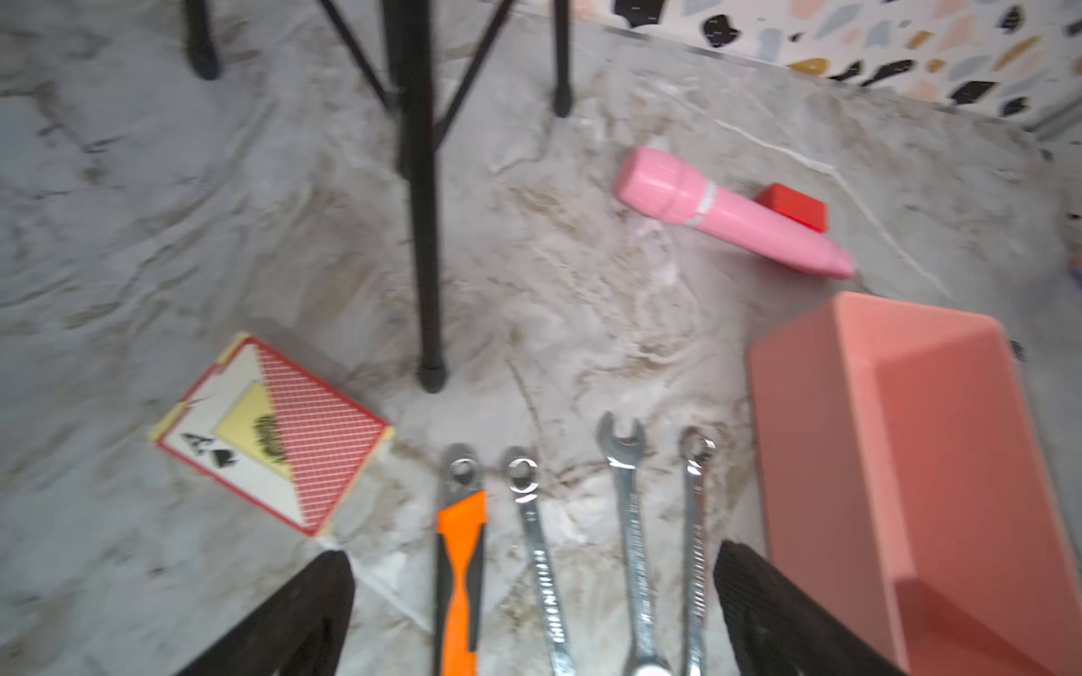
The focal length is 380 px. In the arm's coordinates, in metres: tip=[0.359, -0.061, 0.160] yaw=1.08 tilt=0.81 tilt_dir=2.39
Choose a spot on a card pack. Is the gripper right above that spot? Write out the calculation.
Card pack: pixel (269, 432)
Where the gripper would land: (475, 516)
Gap right in the image ≈ -0.109 m
Gap up in the image ≈ 0.041 m
Image right, in the arm's axes = (cos(yaw), sin(yaw)) = (cos(1.08), sin(1.08)) = (0.471, 0.882)
Image up, in the arm's axes = (-sin(yaw), cos(yaw)) = (-0.882, 0.471)
Move = gap right × image right + gap up × image up = -0.109 × (0.471, 0.882) + 0.041 × (-0.882, 0.471) = (-0.088, -0.077) m
Goal = tip + move = (0.359, -0.061) + (-0.088, -0.077) = (0.271, -0.138) m
Length of the move = √((-0.088)² + (-0.077)²) = 0.117 m
Lined up (within 0.02 m)? 0.117 ≥ 0.02, so no
